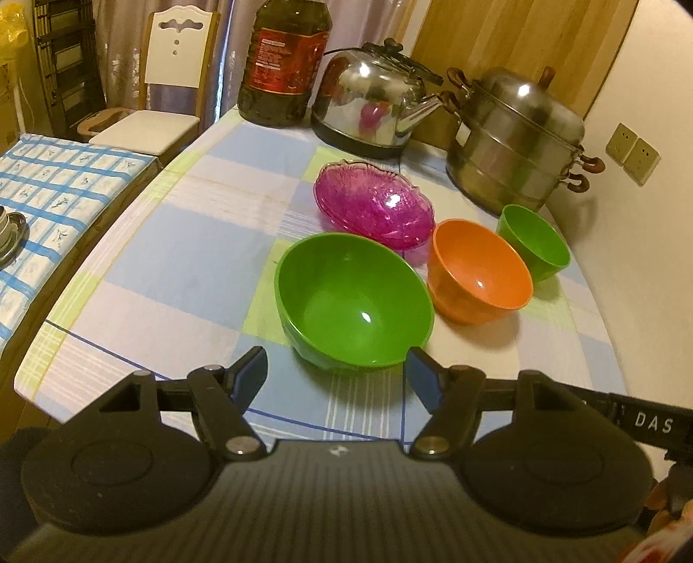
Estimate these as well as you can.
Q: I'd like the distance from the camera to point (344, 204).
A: 48.7cm
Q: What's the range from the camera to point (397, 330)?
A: 32.2cm
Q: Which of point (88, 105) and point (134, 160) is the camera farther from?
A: point (88, 105)
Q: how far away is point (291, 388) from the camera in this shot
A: 29.1cm
